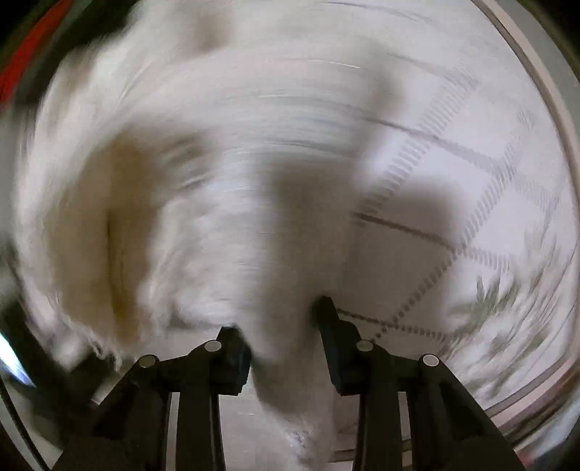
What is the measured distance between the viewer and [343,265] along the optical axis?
0.336 ft

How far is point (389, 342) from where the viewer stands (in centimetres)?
10.5

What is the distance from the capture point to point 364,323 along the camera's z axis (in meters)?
0.106
